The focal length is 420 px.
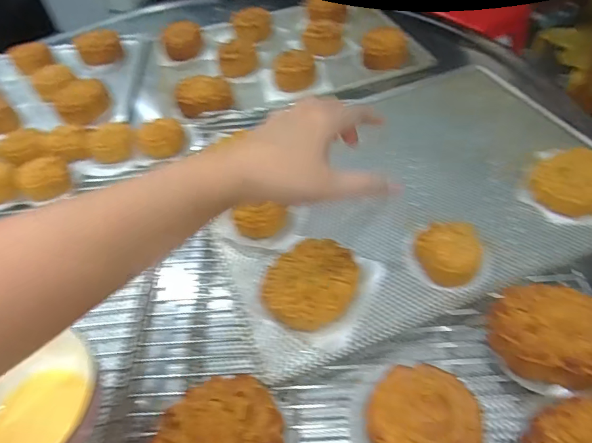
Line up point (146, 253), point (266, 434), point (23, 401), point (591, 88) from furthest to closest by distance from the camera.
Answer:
point (591, 88) → point (23, 401) → point (266, 434) → point (146, 253)

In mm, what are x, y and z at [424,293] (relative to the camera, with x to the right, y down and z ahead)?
(115, 65, 373)

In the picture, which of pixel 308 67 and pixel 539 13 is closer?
pixel 308 67

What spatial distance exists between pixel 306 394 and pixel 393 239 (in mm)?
167

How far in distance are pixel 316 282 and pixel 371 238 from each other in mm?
93

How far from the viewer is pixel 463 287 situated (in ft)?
1.22

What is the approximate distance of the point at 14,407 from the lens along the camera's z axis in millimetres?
310

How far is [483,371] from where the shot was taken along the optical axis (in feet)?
1.15

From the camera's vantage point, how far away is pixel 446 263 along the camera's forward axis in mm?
376

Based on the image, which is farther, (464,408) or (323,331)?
(323,331)

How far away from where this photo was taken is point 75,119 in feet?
2.08

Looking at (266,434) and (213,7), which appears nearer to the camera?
(266,434)

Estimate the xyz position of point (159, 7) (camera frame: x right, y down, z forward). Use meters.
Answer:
(-0.311, -0.487, 0.944)

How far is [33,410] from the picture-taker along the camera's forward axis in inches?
12.41

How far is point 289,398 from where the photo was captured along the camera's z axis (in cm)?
34.9

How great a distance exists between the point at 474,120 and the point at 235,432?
17.78 inches

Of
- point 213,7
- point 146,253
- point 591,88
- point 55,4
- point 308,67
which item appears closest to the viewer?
point 146,253

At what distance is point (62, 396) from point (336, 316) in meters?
0.23

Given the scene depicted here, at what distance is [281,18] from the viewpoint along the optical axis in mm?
816

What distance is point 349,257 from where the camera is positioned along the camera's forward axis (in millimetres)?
379

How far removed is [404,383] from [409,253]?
5.60 inches

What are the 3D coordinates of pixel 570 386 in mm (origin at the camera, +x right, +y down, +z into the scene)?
(186, 112, 283)

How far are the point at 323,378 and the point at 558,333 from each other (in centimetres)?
18.4
